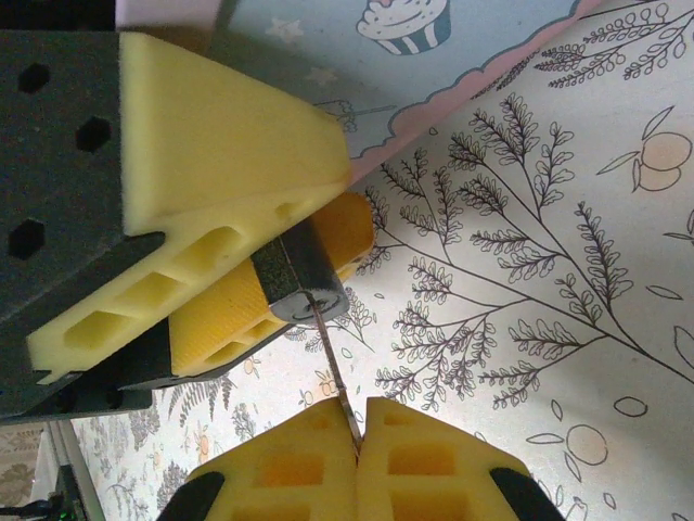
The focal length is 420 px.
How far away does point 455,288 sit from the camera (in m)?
0.131

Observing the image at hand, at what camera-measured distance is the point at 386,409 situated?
0.083 metres

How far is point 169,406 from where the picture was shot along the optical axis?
0.288 metres

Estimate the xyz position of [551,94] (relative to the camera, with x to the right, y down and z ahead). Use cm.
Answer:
(5.5, -4.5, 11.5)

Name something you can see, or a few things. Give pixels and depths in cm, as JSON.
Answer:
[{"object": "thin key", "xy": [346, 405], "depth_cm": 8.6}, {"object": "little dark padlock", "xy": [295, 284], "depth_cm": 8.6}]

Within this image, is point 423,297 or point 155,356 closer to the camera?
point 155,356

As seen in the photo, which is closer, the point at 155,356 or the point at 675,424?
the point at 675,424

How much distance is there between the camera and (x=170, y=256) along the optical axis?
6.5 cm

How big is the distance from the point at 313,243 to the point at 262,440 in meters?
0.041

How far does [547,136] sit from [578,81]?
0.050ft

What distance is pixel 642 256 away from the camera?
0.095 metres

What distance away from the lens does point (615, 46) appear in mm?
104

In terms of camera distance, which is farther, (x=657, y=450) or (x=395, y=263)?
(x=395, y=263)

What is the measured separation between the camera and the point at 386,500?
0.057 metres

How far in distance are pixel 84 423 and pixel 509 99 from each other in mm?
533

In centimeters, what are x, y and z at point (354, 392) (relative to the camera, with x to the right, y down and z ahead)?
(0.1, 4.9, 15.8)

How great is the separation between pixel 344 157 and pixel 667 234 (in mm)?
73

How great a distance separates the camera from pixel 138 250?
5.8cm
